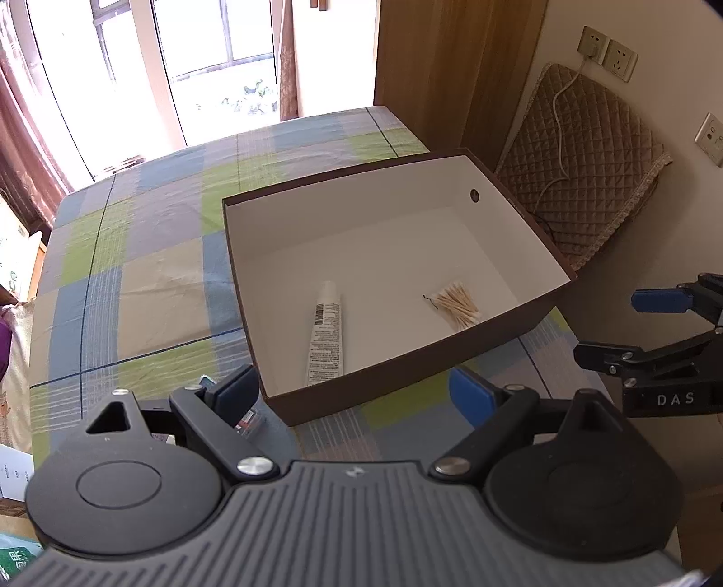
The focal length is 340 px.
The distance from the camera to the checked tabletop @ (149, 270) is 44.8 cm.
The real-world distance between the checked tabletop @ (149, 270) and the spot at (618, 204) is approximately 95.0 cm.
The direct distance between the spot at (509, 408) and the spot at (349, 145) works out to 62.7 cm.
